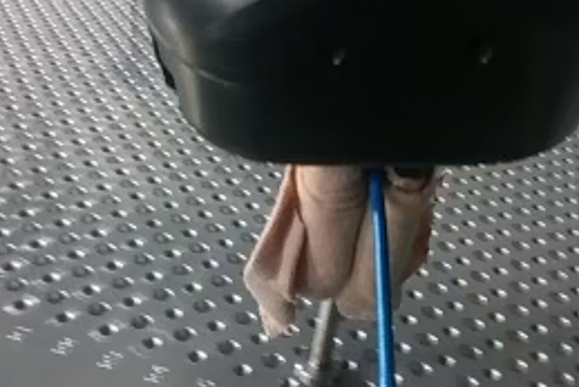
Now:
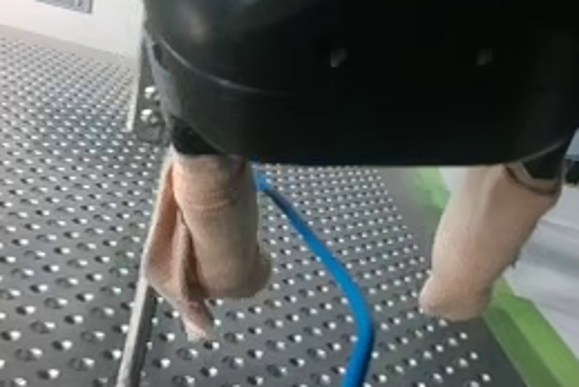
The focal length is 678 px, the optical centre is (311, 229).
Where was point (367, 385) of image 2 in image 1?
[569, 377]
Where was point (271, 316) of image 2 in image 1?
[475, 290]
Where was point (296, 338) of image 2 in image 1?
[497, 317]
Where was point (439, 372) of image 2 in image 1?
out of view
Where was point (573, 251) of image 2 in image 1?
out of view
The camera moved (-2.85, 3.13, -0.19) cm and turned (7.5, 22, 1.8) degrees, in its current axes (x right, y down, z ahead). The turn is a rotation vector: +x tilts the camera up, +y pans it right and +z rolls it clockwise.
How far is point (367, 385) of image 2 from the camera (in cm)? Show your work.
Match in image 1: (569, 377)
Lens distortion: small
Corrected for the turn = (569, 377) rotated by (-7.5, -22, -1.8) degrees = (307, 457)
Parallax in y = 457 - 385 = 72 px
Pixels from centre = 457 - 229 = 228 px
Depth = (focal length * move down - pixels from centre * move ahead) / parallax = (678 * 3.13 - 228 * (-0.19)) / 72 = (2122.14 - (-43.32)) / 72 = 2165.46 / 72 = 30.1 cm
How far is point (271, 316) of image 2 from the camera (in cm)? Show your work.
Match in image 1: (475, 290)
Lens distortion: small
Corrected for the turn = (475, 290) rotated by (-7.5, -22, -1.8) degrees = (214, 379)
Parallax in y = 379 - 316 = 63 px
Pixels from centre = 379 - 229 = 150 px
Depth = (focal length * move down - pixels from centre * move ahead) / parallax = (678 * 3.13 - 150 * (-0.19)) / 63 = (2122.14 - (-28.5)) / 63 = 2150.64 / 63 = 34.1 cm
